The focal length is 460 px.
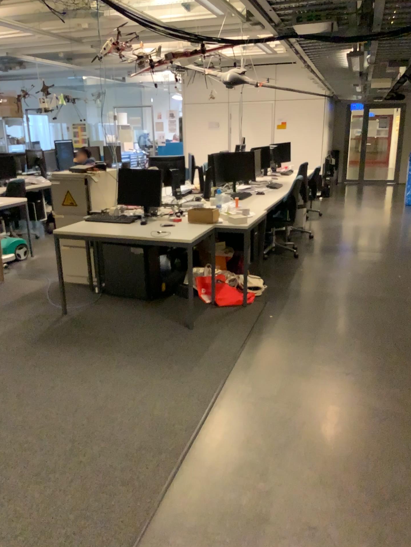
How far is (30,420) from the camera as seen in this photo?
2489 mm

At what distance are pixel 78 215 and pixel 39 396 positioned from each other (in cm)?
214

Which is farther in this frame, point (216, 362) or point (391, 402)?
point (216, 362)

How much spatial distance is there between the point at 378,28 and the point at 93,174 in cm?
278

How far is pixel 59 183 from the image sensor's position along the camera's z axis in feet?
14.5

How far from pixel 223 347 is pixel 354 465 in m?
1.37

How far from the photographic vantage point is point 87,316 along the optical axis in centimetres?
388

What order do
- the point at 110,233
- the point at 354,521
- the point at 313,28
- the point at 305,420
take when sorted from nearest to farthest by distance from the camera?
the point at 354,521
the point at 305,420
the point at 313,28
the point at 110,233

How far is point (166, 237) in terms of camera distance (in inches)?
145

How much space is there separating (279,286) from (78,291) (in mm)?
1964

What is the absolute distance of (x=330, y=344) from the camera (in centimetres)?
333

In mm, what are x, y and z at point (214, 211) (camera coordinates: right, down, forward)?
(81, -568, 4208)

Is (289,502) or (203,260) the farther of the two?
(203,260)

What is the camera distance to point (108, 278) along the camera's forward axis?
172 inches

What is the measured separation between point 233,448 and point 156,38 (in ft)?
10.0

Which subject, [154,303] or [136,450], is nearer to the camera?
[136,450]

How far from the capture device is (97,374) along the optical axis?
2.95 m

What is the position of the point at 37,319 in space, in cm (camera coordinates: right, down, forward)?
(-140, 38, 385)

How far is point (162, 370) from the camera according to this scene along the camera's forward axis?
9.87ft

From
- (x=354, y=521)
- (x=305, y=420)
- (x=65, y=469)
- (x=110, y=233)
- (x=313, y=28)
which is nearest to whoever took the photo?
(x=354, y=521)

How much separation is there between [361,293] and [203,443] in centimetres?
260

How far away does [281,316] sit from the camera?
12.7 ft

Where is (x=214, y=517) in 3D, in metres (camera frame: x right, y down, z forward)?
(0.04, 0.98, 1.87)
